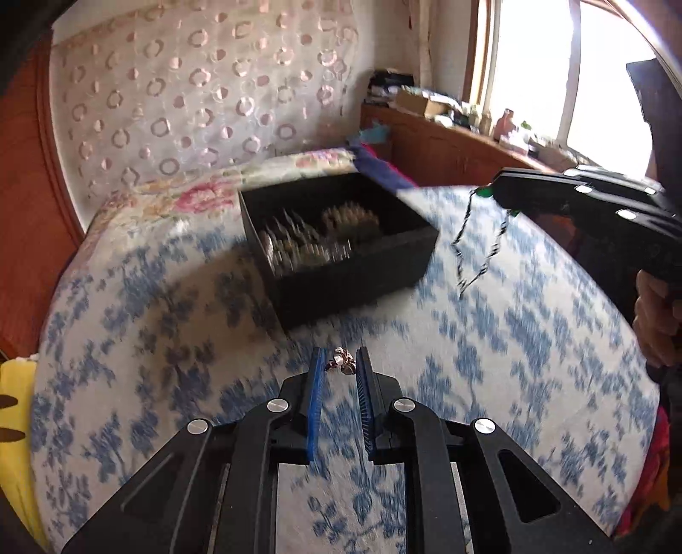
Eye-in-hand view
<question>How far from the camera would you say the point at 512,276 is in cm? A rough figure will do.</question>
<answer>24</answer>
<question>Could you estimate how far the point at 471,130 is from the camera in cm? A rough figure will do.</question>
<answer>131</answer>
<question>What distance is the point at 256,103 from the camera at in cm? A rough figure will do.</question>
<answer>149</answer>
<question>How far does the point at 494,366 lie from the point of view of this shot in cm? A rough figure will do.</question>
<answer>17</answer>
<question>I want to know how far the point at 494,366 is from the point at 182,376. Report lengths in cm. A rough figure will do.</question>
<answer>22</answer>
